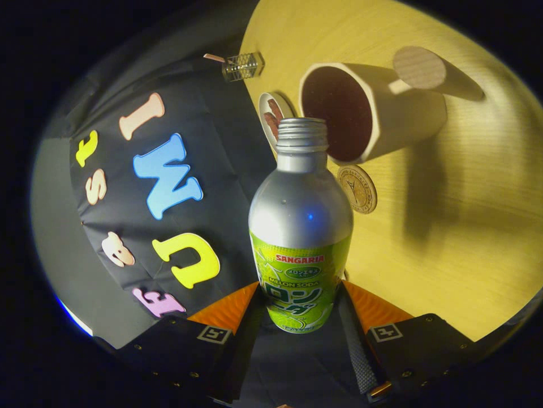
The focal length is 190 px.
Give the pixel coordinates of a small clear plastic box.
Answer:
[242,66]

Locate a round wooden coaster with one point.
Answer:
(357, 188)

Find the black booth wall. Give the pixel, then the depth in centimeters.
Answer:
[199, 141], 72.9 centimeters

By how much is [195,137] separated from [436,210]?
0.850 meters

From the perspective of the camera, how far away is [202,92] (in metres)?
0.673

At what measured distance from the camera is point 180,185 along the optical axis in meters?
0.755

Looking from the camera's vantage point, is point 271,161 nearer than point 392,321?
No

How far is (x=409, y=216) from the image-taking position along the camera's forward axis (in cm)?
18.9

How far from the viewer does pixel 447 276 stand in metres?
0.141

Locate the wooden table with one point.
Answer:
(471, 215)

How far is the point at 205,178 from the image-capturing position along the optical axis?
758mm

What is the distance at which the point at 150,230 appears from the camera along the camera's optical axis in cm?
77.1

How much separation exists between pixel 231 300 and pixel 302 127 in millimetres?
129

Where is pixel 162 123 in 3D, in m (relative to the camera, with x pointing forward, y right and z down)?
(0.683, -0.531, -0.431)

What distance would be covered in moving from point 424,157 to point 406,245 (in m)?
0.157

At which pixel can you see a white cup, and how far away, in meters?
(386, 113), 0.068 meters

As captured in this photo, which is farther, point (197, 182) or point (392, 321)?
point (197, 182)

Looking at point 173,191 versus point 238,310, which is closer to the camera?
point 238,310

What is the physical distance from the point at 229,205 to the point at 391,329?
2.519 feet

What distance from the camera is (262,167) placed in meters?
0.770

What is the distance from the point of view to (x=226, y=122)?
2.375 feet

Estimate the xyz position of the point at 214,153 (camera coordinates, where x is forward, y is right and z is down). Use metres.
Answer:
(0.745, -0.251, -0.246)

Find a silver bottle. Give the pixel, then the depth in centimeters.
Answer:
(300, 226), 8.3 centimeters
